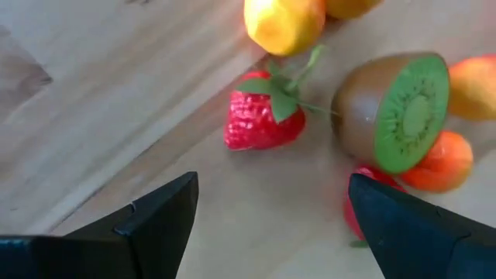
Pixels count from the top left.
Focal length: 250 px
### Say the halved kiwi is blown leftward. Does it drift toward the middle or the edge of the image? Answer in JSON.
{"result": "the middle"}

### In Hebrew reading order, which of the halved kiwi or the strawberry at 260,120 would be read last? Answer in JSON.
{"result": "the strawberry"}

